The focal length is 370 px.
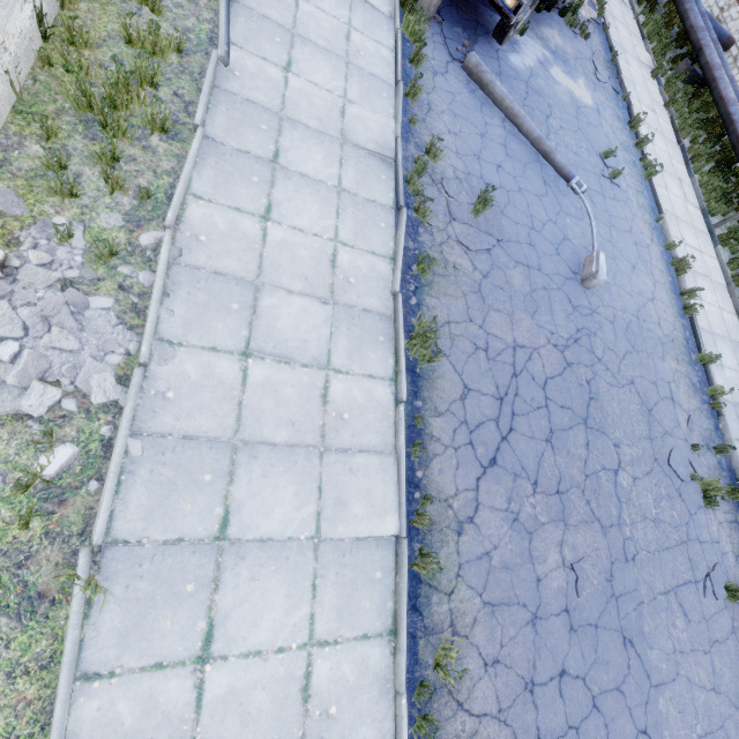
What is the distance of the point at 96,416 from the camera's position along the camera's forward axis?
140 inches

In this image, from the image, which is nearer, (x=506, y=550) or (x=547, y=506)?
(x=506, y=550)

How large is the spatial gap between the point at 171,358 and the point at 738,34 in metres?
29.8

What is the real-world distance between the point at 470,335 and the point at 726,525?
23.5 ft

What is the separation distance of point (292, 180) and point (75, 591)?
5342 millimetres

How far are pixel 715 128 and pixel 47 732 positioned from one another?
2557cm

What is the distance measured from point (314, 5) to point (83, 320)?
721 cm

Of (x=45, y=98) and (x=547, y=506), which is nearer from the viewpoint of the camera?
(x=45, y=98)

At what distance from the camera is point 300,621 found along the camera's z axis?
382 cm

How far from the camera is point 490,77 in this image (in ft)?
27.2

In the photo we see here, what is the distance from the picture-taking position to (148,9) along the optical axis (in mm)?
5195

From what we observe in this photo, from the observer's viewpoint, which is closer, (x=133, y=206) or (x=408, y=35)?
(x=133, y=206)

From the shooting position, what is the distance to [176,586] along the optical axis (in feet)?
11.3

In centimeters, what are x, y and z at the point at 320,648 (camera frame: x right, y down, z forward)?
(-51, 289, 382)

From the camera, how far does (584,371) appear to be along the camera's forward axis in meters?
7.17

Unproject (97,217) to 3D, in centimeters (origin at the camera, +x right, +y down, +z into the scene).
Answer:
(-302, -168, 410)

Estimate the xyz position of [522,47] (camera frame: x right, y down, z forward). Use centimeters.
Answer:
(423, -889, 1022)

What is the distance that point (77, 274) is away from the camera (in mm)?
3840

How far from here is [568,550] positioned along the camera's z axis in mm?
5672

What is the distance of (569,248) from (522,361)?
359 cm

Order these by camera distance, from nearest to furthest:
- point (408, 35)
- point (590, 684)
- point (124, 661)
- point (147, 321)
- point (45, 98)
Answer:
point (124, 661) < point (147, 321) < point (45, 98) < point (590, 684) < point (408, 35)

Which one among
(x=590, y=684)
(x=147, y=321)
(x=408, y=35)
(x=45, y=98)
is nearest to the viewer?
(x=147, y=321)

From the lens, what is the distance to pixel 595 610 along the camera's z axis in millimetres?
5555
